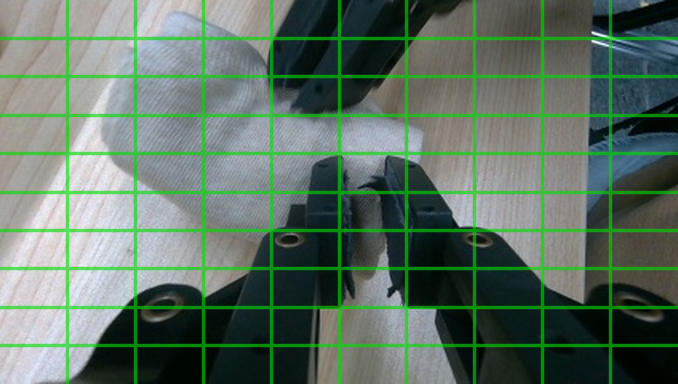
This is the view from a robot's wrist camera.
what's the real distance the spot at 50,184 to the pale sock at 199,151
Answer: 8 centimetres.
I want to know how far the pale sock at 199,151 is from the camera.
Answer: 8 centimetres.
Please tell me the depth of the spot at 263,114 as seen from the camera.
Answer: 9 centimetres.
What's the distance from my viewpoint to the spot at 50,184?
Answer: 12 centimetres.
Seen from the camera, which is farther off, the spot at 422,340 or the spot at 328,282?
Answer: The spot at 422,340.
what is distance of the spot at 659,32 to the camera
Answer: 100 centimetres.
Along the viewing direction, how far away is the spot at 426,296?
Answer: 8 centimetres.
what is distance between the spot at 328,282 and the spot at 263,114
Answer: 5 centimetres.
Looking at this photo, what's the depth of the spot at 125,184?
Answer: 12 centimetres.
